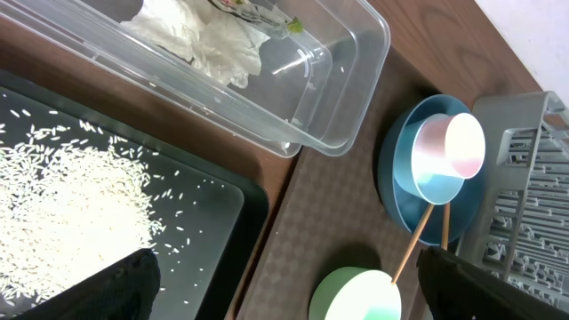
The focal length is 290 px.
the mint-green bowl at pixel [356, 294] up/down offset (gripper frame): Down by 24.5 centimeters.
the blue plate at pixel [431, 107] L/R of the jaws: Right.
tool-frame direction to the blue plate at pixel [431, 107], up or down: Down.
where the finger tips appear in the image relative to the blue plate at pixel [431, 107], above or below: Below.
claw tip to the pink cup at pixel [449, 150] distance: 29.3 centimeters.
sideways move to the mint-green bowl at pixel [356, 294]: Right by 9.1 centimeters.
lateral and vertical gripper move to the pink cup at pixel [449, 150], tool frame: Right by 18.2 centimeters, down by 5.9 centimeters.
